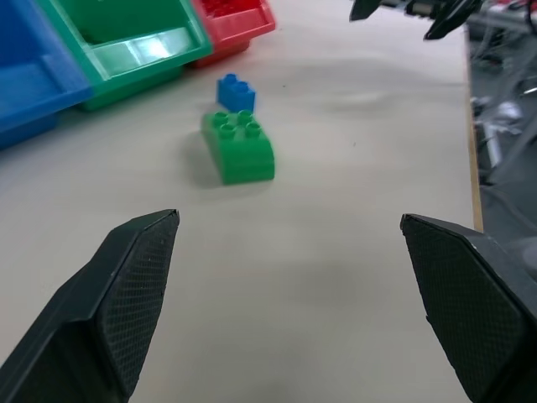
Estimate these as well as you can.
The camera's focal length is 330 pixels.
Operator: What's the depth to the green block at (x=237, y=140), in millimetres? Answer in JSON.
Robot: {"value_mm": 193}
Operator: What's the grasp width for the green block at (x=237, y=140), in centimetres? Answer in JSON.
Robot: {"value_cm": 3.7}
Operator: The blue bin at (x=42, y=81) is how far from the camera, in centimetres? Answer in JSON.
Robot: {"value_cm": 17.1}
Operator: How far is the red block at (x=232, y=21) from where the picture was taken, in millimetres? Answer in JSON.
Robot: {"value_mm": 308}
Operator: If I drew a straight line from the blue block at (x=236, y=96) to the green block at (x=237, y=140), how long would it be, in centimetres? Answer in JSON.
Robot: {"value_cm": 6.9}
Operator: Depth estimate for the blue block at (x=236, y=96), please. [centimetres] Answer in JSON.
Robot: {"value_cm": 24.7}
